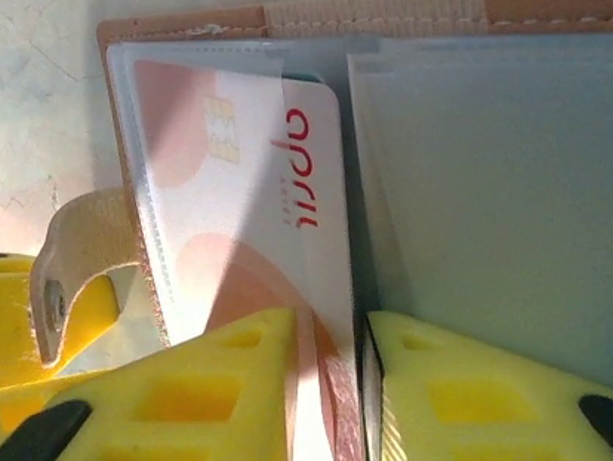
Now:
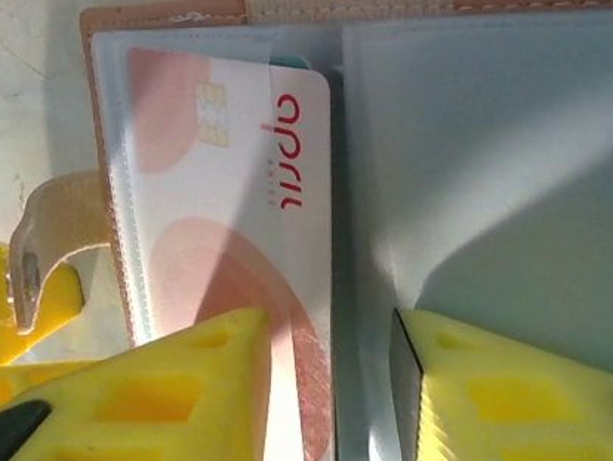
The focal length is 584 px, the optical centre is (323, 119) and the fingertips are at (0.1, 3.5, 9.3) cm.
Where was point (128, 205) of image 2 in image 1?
[151, 220]
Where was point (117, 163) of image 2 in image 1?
[140, 179]
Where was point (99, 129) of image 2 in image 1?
[121, 145]
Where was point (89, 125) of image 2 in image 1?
[112, 138]
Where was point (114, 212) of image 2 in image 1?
[141, 229]
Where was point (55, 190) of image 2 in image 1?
[79, 211]
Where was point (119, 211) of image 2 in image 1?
[145, 227]
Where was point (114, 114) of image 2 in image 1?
[132, 129]
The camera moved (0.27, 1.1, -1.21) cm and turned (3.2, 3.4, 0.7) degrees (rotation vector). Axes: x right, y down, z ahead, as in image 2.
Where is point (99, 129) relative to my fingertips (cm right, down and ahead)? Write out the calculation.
Same point in image 1: (121, 145)
Lens distortion: small
Corrected for the turn = (121, 145) rotated by (-3.2, -3.4, -0.7) degrees = (81, 182)
Shift in y = 182 - 129 = 53 px
Pixels from centre = 182 - 119 = 63 px
Depth = (focal length * move down - pixels from centre * move ahead) / shift = (584 * 1.1 - 63 * (-1.21)) / 53 = (642.4 - (-76.23)) / 53 = 718.63 / 53 = 13.6 cm
Right of the camera = (x - centre x) * depth / focal length = (99 - 323) * 13.6 / 584 = -5.2 cm
Down from the camera = (y - centre y) * depth / focal length = (129 - 119) * 13.6 / 584 = 0.2 cm
Offset = (right, down, depth) - fingertips = (-5.2, 0.2, 13.6) - (0.1, 3.5, 9.3) = (-5.3, -3.3, 4.3) cm
Between the fingers? no
